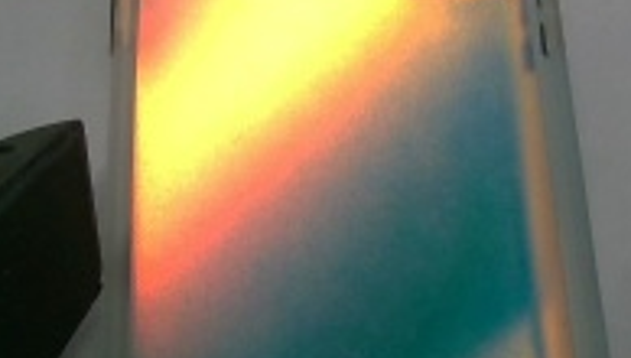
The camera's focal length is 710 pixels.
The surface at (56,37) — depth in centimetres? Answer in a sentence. The camera's distance to the surface at (56,37) comes out to 11 cm.
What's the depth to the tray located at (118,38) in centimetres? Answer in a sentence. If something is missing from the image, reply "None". None
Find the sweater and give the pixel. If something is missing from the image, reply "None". None
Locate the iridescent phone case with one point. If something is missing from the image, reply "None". (346,206)
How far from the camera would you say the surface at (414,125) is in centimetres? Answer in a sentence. In this image, the depth of the surface at (414,125) is roughly 12 cm.
